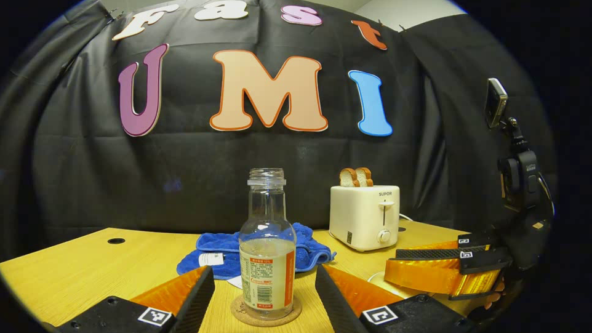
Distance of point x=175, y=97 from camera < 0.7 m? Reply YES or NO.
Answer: YES
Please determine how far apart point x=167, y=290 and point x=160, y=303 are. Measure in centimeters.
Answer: 1.5 cm
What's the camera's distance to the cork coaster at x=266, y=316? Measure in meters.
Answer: 0.157 m
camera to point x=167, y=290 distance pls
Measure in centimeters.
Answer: 7.8 cm
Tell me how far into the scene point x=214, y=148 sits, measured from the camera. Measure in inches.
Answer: 19.2 in
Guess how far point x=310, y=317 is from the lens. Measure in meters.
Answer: 0.170 m
